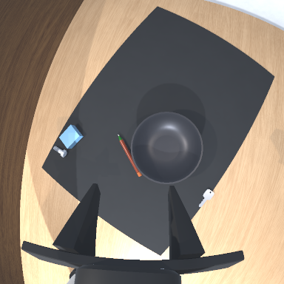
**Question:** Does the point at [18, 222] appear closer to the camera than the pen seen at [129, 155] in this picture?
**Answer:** No.

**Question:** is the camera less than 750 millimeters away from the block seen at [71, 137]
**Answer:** Yes.

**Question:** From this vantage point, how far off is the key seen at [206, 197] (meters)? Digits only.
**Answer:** 0.350

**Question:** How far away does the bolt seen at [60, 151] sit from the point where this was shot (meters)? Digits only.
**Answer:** 0.384

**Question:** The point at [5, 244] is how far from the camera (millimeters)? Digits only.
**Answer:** 1306

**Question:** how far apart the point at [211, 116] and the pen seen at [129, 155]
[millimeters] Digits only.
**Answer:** 196

